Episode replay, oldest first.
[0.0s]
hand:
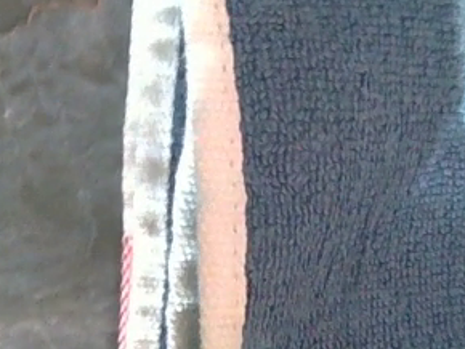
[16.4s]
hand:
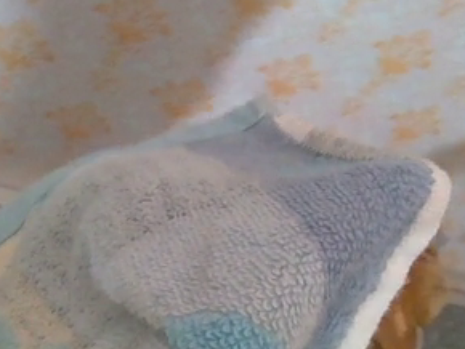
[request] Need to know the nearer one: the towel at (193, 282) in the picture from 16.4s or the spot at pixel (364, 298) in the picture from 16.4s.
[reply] the towel at (193, 282) in the picture from 16.4s
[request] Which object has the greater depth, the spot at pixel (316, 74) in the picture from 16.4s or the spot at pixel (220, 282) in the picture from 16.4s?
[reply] the spot at pixel (316, 74) in the picture from 16.4s
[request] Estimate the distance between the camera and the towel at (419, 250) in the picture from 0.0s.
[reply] 4.6 in
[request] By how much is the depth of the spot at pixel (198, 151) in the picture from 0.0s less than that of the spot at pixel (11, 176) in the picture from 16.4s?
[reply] 20.3 in
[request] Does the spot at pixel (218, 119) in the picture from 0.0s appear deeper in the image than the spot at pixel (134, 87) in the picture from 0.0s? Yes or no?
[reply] no
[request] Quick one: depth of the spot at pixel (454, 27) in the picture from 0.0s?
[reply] 4.7 in
